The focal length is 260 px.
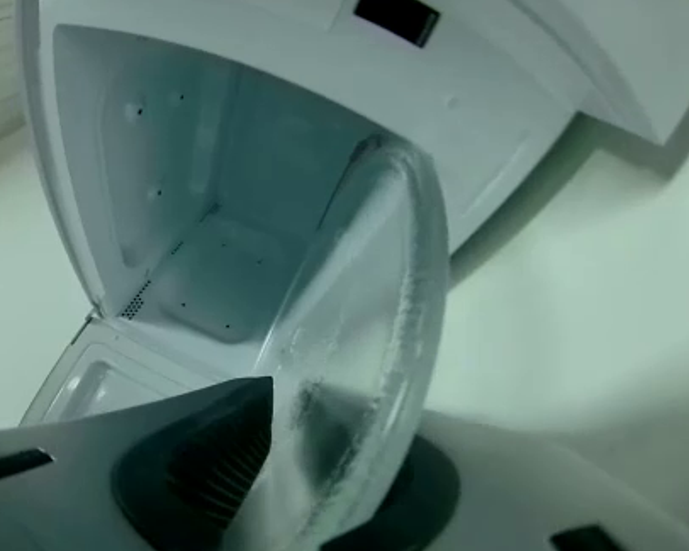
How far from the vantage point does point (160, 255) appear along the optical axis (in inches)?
10.91

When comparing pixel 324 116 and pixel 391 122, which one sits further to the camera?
pixel 324 116

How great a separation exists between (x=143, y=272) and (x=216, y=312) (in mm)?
106

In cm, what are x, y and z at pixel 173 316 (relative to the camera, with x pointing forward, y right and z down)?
(26.6, -20.3, 5.3)

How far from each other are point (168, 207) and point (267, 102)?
0.183 meters

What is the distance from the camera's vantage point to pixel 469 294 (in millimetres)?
134

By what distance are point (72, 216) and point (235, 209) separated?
0.938ft

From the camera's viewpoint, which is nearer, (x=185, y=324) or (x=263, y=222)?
(x=185, y=324)

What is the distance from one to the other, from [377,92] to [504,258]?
0.095m

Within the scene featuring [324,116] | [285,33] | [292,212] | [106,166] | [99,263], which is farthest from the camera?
[292,212]

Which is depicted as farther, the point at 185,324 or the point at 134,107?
the point at 185,324

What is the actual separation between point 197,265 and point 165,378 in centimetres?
16.2

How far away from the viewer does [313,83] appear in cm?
6.5

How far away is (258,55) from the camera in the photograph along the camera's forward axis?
0.192ft

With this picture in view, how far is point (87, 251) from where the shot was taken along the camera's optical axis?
138mm

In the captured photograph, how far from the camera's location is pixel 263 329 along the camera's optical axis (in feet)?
1.059

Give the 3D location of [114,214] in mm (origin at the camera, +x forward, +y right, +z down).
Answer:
(157, -189, -49)

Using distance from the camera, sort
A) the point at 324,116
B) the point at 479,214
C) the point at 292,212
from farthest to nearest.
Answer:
1. the point at 292,212
2. the point at 324,116
3. the point at 479,214

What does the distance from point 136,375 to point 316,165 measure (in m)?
0.336

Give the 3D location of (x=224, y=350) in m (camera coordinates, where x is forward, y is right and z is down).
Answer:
(0.279, -0.139, 0.091)

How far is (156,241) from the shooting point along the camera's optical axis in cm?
26.4

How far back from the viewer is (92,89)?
0.077m

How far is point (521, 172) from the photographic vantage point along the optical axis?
82 mm
